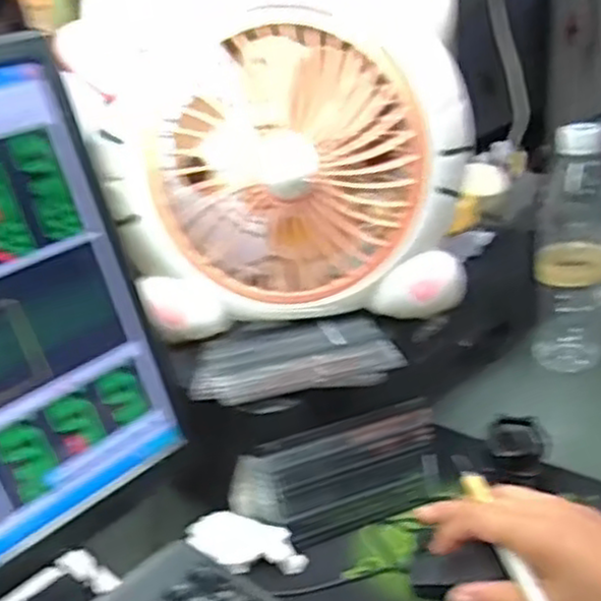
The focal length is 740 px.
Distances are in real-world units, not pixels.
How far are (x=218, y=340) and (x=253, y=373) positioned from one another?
0.053m

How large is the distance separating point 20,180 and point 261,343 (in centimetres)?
20.7

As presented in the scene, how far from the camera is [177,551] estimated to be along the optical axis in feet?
1.624

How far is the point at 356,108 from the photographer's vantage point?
0.517m

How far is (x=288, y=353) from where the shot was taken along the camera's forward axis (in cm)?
56.0

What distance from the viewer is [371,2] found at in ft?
1.707

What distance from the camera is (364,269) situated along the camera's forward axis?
56.1cm

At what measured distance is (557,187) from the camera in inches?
26.52

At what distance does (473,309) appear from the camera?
0.763 metres

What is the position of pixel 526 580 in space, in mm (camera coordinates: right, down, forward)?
(133, 165, 415)

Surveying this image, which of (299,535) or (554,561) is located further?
(299,535)

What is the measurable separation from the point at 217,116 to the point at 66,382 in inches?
8.34

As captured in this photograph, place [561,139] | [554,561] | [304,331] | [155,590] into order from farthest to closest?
[561,139] → [304,331] → [155,590] → [554,561]

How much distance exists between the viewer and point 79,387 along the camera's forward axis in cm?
48.1

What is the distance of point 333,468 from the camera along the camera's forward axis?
56.4cm

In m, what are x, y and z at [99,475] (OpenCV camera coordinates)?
(-0.134, 0.118, 0.490)

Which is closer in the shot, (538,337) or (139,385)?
(139,385)

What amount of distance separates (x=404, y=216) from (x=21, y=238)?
0.258m

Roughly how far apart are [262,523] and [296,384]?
0.115m

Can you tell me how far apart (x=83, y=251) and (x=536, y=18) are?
1.598m

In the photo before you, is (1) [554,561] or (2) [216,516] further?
(2) [216,516]

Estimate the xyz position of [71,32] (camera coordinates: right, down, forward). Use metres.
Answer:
(-0.147, -0.170, 0.519)

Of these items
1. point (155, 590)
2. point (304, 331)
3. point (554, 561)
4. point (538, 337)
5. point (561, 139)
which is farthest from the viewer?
point (538, 337)
